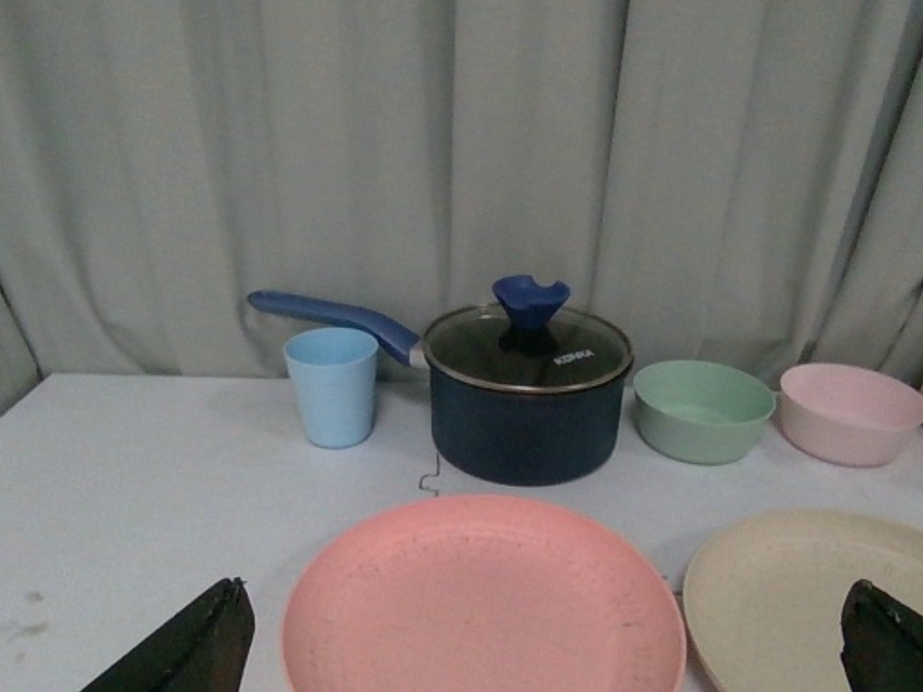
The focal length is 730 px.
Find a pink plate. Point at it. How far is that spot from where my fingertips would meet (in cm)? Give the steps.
Where the fingertips would meet: pixel (529, 586), depth ≈ 10.2 cm
Pink plate: pixel (483, 643), depth ≈ 43.3 cm
Forward = object depth - fingertip depth = 43.3 - 10.2 = 33.1 cm
Right of the fingertips ≈ 0.2 cm
Down from the fingertips ≈ 10.4 cm
Total distance = sqrt(forward^2 + right^2 + down^2) = sqrt(33.1^2 + 0.2^2 + 10.4^2) = 34.7 cm
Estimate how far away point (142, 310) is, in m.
0.671
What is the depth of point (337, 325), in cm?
64.1
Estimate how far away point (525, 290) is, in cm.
57.0
